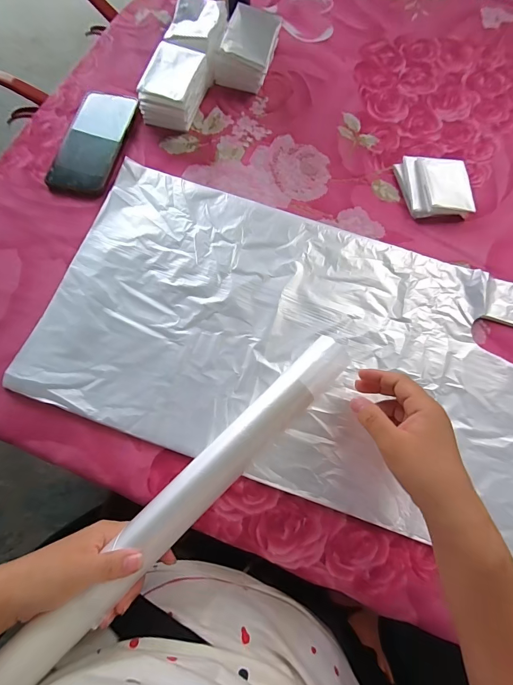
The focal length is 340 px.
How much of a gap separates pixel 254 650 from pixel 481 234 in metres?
0.51

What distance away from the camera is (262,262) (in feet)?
1.29

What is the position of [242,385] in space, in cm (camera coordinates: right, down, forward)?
(-1.4, 4.5, 35.4)

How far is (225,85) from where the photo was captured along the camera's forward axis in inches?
18.99

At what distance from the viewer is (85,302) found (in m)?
0.38

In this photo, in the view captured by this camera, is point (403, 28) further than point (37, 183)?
Yes

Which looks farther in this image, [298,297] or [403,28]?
[403,28]

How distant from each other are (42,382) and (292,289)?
0.28 meters

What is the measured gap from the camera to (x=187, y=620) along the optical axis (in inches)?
11.24

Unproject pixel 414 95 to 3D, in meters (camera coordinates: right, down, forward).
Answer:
(0.229, -0.357, 0.487)

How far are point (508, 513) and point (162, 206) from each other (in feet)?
1.63

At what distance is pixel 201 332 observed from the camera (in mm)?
372

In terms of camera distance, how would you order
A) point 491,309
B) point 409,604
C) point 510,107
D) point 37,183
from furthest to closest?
point 510,107, point 37,183, point 491,309, point 409,604

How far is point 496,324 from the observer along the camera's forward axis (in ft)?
1.26

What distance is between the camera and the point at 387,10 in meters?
0.54

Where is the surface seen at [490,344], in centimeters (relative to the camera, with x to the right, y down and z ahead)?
(26.6, 0.2, 37.9)

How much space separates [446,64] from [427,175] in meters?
0.23

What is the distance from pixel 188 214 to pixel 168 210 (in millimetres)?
25

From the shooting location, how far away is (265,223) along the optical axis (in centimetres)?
40.9

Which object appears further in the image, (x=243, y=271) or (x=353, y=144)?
(x=353, y=144)

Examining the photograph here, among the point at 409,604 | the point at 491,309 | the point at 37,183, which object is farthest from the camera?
the point at 37,183

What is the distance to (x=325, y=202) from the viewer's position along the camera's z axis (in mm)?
429

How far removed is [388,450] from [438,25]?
0.67 m
